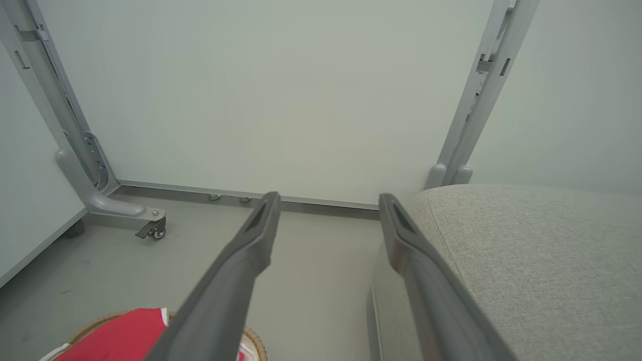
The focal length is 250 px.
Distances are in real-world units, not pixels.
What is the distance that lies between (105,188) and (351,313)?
799 millimetres

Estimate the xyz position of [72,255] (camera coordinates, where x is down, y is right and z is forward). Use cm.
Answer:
(19.6, -65.5, 62.0)

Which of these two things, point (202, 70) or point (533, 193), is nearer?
point (533, 193)

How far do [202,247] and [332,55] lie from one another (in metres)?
0.588

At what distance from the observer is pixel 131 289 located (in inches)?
22.06

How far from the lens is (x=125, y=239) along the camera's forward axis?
67.4 centimetres

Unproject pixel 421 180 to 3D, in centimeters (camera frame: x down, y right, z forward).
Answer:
(-0.1, 27.8, 67.8)

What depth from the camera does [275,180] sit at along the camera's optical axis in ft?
2.353

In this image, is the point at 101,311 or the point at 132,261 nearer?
the point at 101,311

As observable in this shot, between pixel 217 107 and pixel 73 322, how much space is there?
56.1cm

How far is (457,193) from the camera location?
0.368 m

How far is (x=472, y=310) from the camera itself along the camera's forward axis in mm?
59

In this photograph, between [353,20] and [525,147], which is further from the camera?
[525,147]

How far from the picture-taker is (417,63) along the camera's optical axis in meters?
0.519

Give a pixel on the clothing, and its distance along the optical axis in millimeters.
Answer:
[116, 335], 330 millimeters

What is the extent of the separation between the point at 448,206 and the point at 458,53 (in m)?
0.356

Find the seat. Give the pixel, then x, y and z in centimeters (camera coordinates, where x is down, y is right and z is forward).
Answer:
(527,255), at (7.9, 22.0, 25.5)

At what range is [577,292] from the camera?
215mm

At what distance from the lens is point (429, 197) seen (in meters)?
0.380
